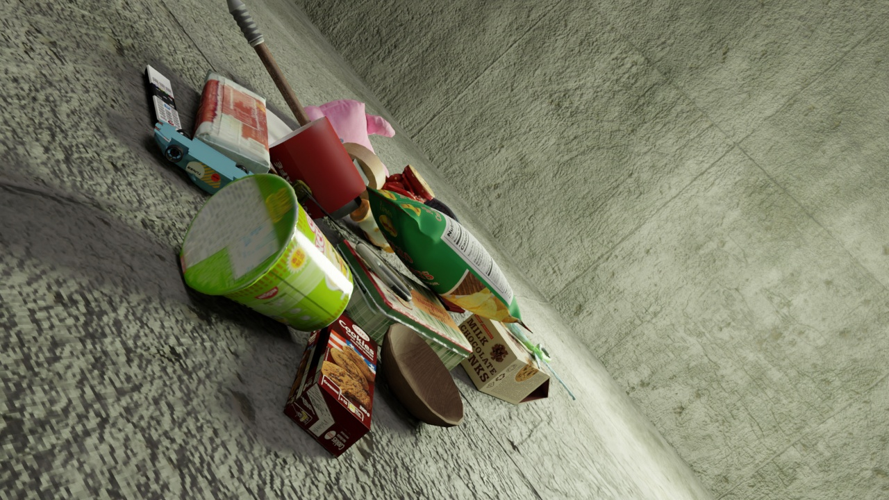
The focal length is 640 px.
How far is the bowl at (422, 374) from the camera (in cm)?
62.9
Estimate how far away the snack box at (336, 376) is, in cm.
50.0
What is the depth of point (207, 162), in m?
0.576
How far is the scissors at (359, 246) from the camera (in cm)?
68.5
